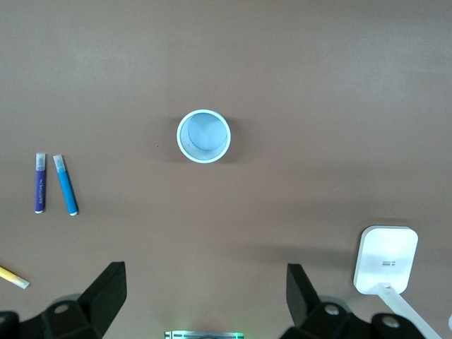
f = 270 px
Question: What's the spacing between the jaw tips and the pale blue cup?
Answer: Close to 16.1 inches.

